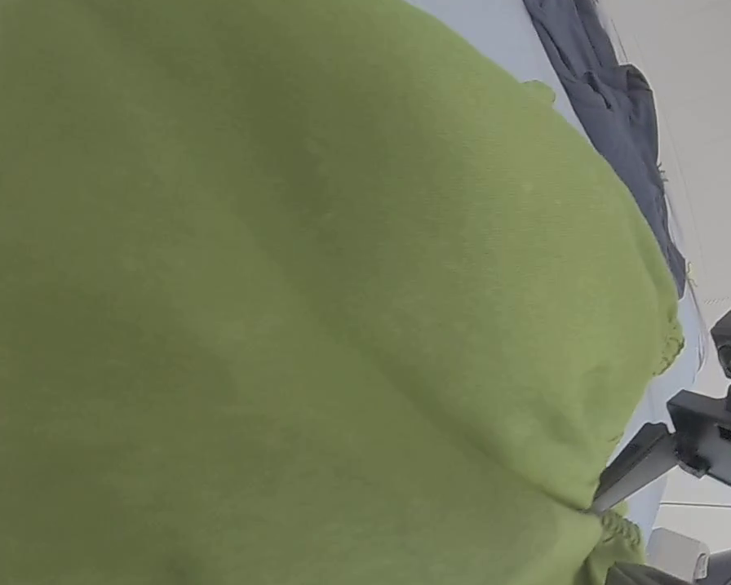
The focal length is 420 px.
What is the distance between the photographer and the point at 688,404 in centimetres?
16.3

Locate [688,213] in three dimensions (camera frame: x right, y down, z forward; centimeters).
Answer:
(60.2, -17.1, 66.5)

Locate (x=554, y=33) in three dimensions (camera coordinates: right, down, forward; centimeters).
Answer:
(16.1, -23.8, 32.9)

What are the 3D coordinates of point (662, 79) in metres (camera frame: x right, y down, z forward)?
(0.550, -0.431, 0.658)

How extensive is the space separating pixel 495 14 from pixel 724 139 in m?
0.657

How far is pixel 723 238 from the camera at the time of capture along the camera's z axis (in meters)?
0.625

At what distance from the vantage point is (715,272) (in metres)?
0.641

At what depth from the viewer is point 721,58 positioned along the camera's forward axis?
0.570 meters

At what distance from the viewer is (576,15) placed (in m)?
0.427

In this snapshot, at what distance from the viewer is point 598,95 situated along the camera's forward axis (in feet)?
1.128

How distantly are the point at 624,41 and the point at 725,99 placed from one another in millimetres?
227

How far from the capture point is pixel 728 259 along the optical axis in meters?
0.622

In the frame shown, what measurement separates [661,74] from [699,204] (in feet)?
0.860

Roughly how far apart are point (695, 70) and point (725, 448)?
0.817 meters

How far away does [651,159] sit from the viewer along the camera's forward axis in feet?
1.422

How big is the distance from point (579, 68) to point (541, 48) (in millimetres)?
62

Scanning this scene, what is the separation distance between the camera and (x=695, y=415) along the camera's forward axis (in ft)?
0.511
